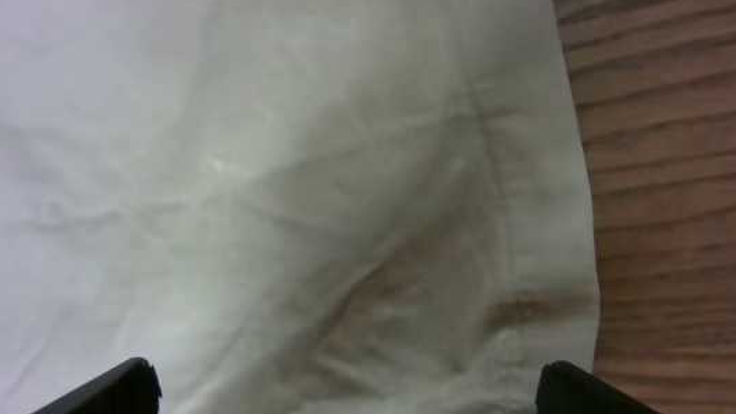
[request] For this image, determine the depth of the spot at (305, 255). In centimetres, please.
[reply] The camera is 16.5 centimetres from the spot at (305, 255).
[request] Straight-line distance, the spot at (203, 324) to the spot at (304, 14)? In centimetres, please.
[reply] They're about 12.6 centimetres apart.
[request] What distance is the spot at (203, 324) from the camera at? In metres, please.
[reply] Looks like 0.181 metres.
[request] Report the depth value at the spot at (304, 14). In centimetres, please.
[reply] Somewhere near 14.0 centimetres.
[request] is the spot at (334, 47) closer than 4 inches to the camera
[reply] No
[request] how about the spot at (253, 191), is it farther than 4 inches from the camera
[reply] Yes
